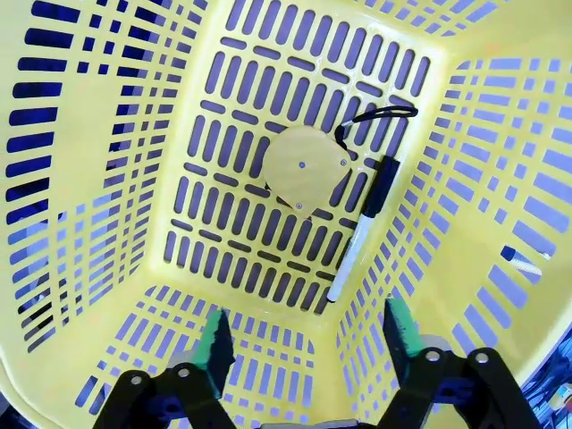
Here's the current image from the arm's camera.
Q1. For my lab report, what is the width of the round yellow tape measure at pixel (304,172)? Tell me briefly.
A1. 5.7 centimeters

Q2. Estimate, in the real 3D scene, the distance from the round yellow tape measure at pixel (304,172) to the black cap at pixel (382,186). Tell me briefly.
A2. Roughly 6.3 centimeters in a straight line.

